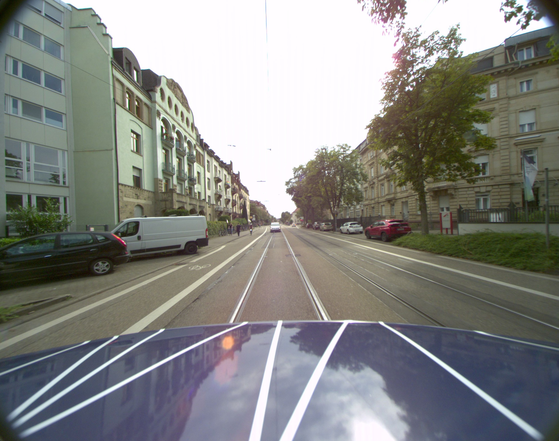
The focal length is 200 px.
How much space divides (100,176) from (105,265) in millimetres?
13492

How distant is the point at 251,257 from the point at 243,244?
23.2 feet

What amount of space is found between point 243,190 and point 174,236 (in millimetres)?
66913

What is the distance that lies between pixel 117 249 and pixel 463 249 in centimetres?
1391

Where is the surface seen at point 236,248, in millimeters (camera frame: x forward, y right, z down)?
(14360, -3233, 1873)

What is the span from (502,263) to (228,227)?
29.0 metres

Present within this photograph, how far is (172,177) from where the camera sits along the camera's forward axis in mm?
24348

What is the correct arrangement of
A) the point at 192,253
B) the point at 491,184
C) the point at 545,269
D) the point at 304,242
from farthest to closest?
the point at 491,184
the point at 304,242
the point at 192,253
the point at 545,269

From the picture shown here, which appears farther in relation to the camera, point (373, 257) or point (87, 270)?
point (373, 257)

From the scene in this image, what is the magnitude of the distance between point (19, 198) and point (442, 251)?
2871cm

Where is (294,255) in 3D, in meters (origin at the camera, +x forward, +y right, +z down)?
(10.46, 0.73, 1.73)

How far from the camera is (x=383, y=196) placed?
114 feet

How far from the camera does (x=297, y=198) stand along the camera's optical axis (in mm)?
49631

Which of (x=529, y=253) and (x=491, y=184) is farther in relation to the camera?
(x=491, y=184)

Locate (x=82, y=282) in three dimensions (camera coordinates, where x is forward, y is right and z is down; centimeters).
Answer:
(663, -668, 202)

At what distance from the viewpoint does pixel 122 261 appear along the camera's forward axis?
7.27m

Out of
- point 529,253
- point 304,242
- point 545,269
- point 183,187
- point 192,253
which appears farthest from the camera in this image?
point 183,187

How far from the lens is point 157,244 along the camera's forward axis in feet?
32.8

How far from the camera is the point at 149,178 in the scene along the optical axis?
20.5 m

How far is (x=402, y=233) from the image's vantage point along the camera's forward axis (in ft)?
45.4

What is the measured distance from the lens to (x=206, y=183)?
36.5 metres

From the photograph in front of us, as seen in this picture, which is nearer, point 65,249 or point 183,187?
point 65,249

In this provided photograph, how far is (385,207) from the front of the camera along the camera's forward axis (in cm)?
3461
